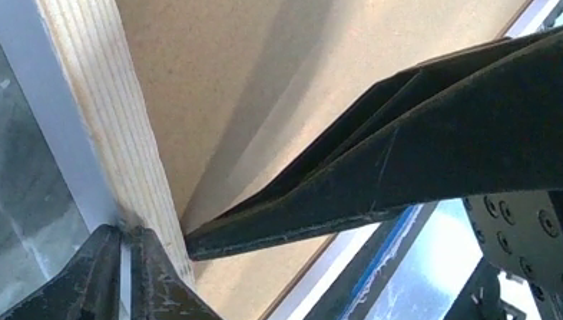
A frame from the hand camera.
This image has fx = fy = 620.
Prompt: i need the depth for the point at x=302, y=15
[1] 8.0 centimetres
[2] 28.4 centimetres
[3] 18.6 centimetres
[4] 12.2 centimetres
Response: 3

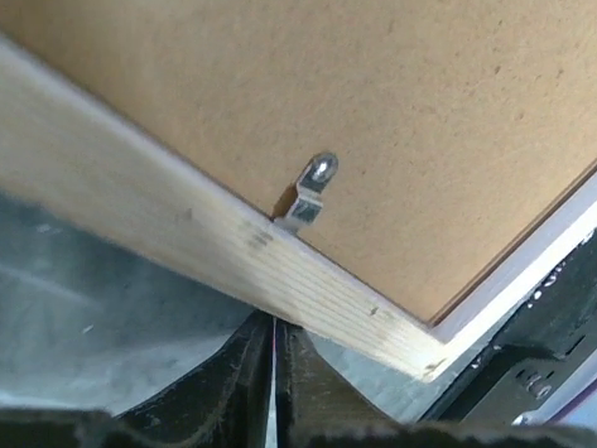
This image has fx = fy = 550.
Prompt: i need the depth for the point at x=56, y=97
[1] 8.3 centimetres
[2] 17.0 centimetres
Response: 1

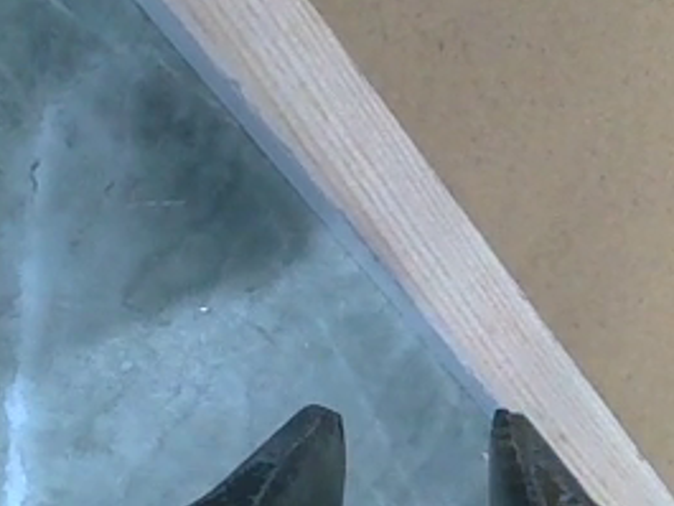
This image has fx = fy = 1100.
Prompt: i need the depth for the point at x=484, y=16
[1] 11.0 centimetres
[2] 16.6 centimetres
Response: 2

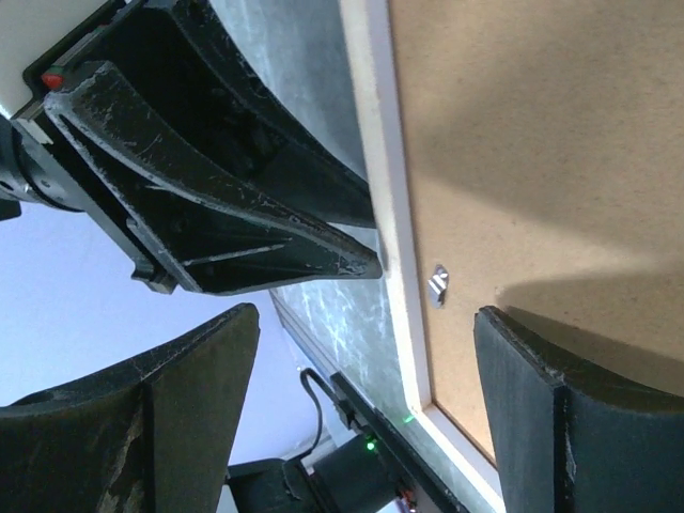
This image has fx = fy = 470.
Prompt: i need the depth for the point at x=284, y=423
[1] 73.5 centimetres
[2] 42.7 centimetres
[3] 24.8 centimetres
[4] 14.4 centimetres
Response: 1

